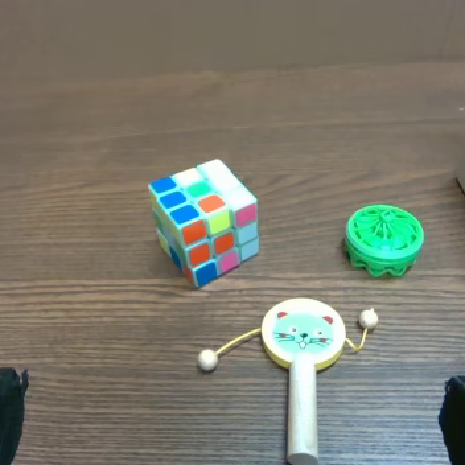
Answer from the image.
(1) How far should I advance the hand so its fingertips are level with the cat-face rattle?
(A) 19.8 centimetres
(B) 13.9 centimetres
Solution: B
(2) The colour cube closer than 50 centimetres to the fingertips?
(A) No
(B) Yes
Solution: B
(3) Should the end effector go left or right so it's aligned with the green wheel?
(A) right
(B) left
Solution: A
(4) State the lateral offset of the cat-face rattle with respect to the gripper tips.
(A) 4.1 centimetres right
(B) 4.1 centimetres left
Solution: A
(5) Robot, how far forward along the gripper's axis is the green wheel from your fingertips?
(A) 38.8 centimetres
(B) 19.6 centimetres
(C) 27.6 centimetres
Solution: B
